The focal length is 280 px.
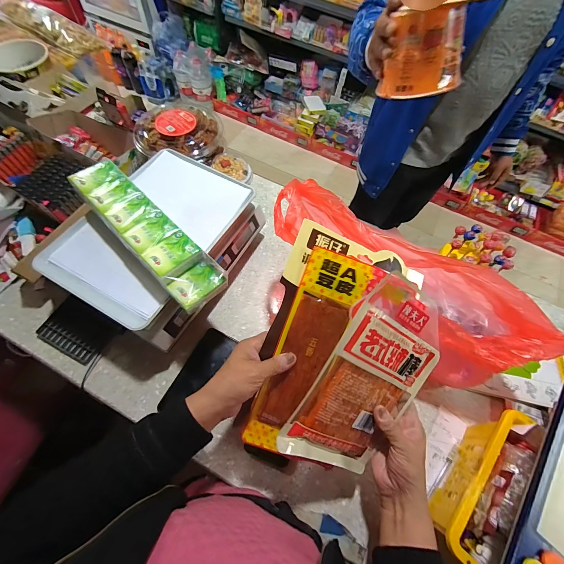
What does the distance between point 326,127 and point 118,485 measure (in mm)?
2347

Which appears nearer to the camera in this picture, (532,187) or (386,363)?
(386,363)

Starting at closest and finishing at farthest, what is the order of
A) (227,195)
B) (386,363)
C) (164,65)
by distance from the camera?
1. (386,363)
2. (227,195)
3. (164,65)

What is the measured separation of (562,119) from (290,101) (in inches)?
69.73

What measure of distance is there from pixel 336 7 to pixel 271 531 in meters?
2.532

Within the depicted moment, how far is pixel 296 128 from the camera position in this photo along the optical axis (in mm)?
2202

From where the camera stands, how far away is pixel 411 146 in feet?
2.965

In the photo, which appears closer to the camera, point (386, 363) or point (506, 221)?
point (386, 363)

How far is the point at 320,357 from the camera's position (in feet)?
1.133

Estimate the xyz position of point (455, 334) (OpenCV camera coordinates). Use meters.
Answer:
(0.254, 0.077, 0.411)

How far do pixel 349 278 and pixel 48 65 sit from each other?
1009mm

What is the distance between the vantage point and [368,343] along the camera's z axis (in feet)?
1.093

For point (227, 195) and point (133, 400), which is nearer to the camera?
point (133, 400)

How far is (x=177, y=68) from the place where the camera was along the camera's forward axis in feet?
7.167

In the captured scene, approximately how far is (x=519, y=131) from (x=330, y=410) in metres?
1.191

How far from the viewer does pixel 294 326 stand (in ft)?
1.139

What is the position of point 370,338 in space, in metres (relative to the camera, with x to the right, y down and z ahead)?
(0.106, 0.067, 0.332)

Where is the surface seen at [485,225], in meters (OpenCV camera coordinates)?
(1.429, -0.395, 1.962)

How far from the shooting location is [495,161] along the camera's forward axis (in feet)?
3.413

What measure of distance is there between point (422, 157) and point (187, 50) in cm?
222.9

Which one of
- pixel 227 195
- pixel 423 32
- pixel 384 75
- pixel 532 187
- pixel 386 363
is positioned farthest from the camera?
pixel 532 187

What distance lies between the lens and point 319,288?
34.1 cm

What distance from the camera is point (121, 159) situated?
0.629 metres
